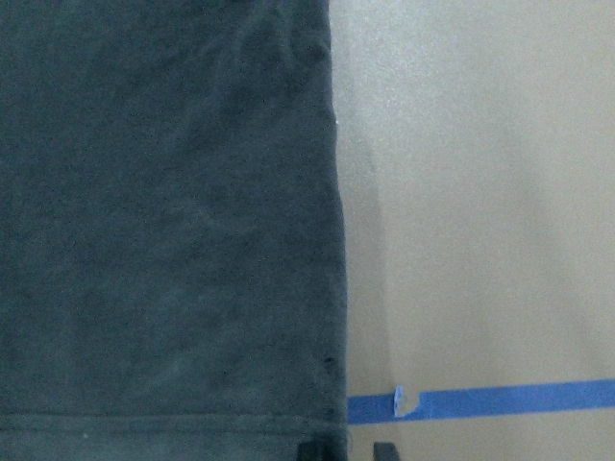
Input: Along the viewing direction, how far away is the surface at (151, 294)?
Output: Roughly 17.6 cm.
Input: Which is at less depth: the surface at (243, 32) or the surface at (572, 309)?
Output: The surface at (572, 309) is closer to the camera.
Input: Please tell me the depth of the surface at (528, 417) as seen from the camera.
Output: About 16.4 cm.
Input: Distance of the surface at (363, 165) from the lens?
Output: About 19.1 cm from the camera.
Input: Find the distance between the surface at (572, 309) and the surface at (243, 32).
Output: About 18.3 cm apart.
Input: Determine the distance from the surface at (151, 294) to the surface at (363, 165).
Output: approx 10.2 cm
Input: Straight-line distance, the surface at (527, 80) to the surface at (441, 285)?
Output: About 10.3 cm apart.
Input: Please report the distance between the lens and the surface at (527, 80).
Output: The depth is 20.0 cm.
